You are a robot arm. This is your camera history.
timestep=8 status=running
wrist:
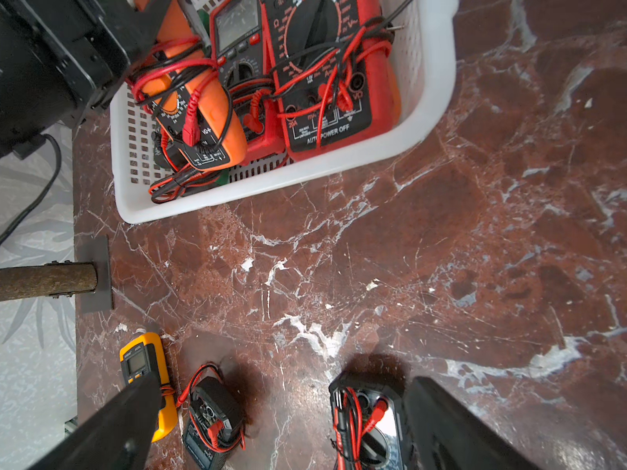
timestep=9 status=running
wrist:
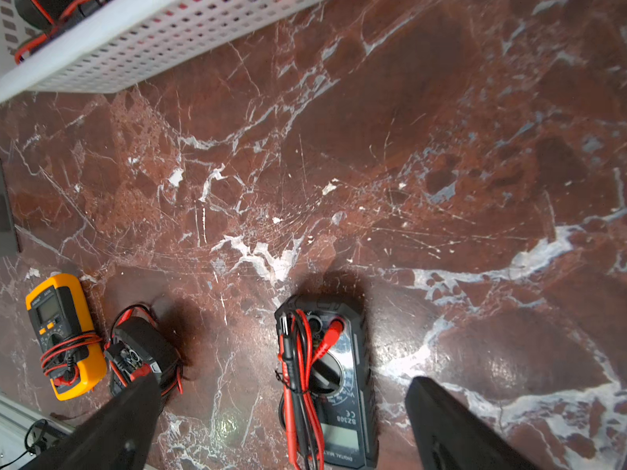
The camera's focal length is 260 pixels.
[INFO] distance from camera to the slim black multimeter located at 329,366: 196 mm
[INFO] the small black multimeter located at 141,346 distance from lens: 229 mm
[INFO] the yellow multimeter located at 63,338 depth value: 289 mm
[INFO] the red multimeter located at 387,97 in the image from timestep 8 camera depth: 192 mm
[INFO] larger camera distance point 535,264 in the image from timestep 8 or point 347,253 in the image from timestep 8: point 347,253 in the image from timestep 8
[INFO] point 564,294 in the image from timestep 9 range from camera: 174 mm
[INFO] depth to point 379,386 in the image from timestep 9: 215 mm
